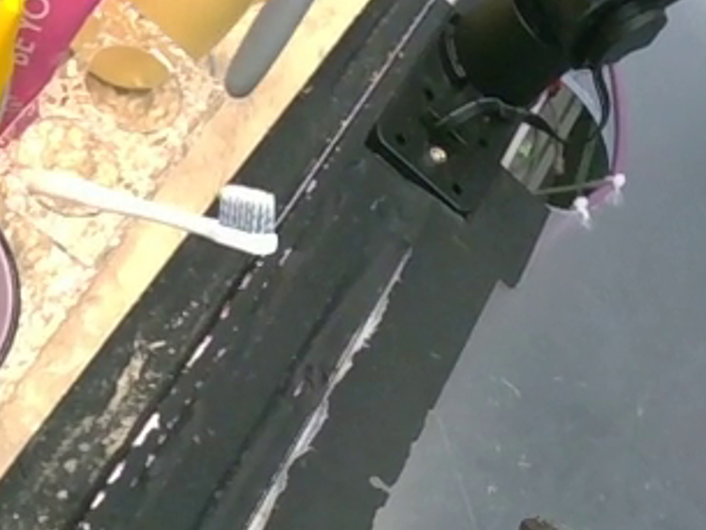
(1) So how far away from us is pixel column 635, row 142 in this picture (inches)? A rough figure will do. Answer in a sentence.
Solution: The depth is 26 in.
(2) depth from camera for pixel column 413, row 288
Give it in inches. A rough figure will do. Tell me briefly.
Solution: Maybe 20 in.
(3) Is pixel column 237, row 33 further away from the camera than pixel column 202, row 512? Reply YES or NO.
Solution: YES
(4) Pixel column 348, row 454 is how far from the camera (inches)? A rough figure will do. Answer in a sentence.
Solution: It's roughly 18 in from the lens.
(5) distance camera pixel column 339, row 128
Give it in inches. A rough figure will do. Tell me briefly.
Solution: 21 in or so.
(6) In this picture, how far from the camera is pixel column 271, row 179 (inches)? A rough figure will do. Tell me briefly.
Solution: Close to 20 in.
